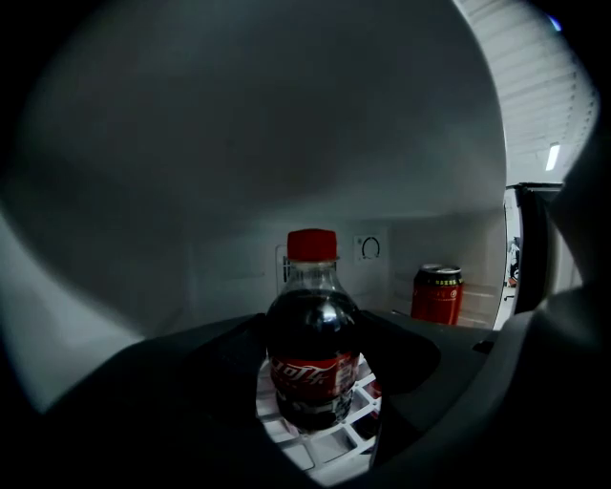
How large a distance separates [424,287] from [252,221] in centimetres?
22.4

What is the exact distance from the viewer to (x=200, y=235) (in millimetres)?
149

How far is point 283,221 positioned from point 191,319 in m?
0.17

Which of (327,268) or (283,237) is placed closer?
(327,268)

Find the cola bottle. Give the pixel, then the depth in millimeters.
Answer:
(313, 359), 82 millimeters

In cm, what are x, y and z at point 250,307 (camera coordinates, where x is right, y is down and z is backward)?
(-7.4, 8.3, -17.2)

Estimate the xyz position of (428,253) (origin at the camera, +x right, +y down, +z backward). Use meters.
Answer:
(0.199, 0.017, -0.196)

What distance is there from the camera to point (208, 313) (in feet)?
0.49

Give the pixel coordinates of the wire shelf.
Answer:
[319,446]

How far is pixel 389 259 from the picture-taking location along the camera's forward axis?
0.26 meters

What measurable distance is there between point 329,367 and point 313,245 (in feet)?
0.29

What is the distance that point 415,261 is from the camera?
0.711 feet

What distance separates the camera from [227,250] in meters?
0.16

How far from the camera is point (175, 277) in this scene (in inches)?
4.93

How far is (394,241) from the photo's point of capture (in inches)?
9.98

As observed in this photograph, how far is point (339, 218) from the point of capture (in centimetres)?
22.2

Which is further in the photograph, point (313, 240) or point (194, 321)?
point (194, 321)

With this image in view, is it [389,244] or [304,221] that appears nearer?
[304,221]

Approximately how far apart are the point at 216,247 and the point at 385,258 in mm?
285
